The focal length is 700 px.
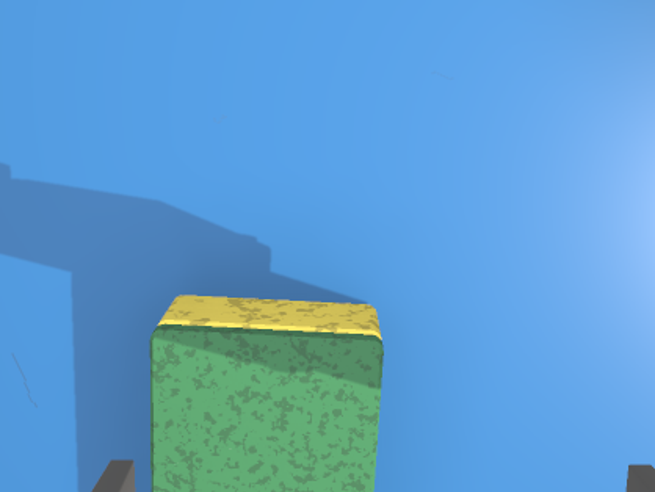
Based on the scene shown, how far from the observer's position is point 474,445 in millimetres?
220

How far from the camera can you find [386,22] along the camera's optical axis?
0.614 feet

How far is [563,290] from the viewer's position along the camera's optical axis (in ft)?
0.68

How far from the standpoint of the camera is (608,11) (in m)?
0.19

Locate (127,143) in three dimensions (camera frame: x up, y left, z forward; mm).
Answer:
(29, 57, 196)

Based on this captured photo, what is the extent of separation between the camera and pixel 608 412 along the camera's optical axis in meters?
0.22

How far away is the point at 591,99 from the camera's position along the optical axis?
0.19 m

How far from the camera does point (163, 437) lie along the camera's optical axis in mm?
186

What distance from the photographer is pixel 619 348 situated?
0.21 meters

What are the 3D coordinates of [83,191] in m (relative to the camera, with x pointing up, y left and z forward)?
(0.016, 0.071, 0.199)
